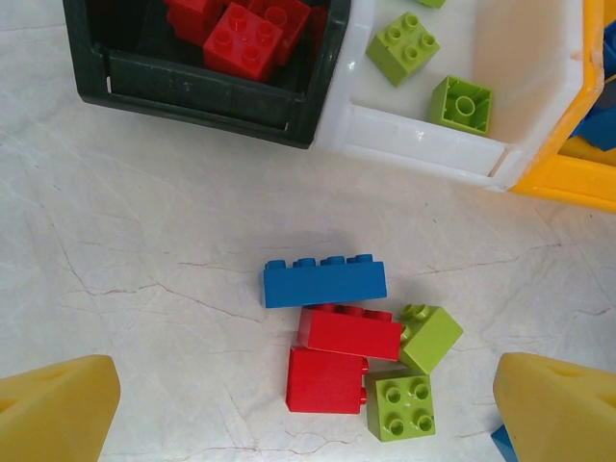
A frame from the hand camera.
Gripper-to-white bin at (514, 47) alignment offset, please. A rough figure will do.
5 in to the right, then 3 in up
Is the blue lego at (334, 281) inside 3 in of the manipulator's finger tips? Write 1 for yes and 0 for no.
0
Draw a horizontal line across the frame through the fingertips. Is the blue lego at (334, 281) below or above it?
Above
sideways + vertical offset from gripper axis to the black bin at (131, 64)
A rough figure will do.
3 in to the left, then 3 in up
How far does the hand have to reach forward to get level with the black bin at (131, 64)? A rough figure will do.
About 5 in
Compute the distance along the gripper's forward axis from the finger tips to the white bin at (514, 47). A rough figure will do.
About 7 in
